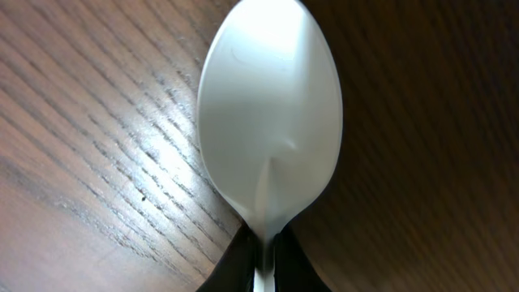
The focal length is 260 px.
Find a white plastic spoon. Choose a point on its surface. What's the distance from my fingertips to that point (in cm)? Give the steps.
Where the fingertips would meet: at (258, 239), depth ≈ 9.5 cm
White plastic spoon: at (271, 102), depth ≈ 7.2 cm
Forward = object depth - fingertip depth = 7.2 - 9.5 = -2.3 cm
Right of the fingertips ≈ 0.4 cm
Down from the fingertips ≈ -4.6 cm
Total distance = √(forward² + right² + down²) = √((-2.3)² + 0.4² + (-4.6)²) = 5.2 cm
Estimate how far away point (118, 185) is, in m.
0.087
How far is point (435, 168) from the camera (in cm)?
8.4
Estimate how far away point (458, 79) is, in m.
0.073
